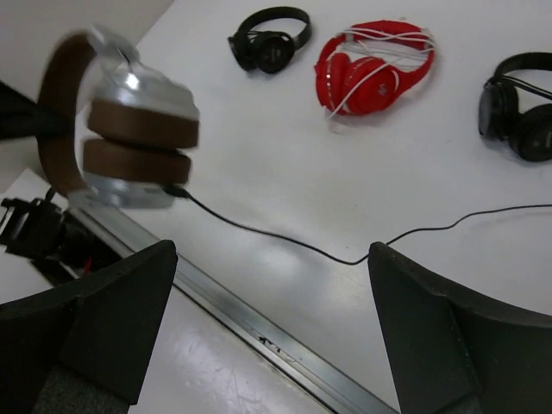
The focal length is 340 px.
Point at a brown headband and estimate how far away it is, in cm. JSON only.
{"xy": [73, 55], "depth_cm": 31.2}
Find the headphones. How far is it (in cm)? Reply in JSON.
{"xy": [528, 131], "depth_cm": 39.5}
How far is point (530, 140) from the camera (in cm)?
39.8
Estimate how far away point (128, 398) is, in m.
0.104
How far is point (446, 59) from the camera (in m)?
0.530
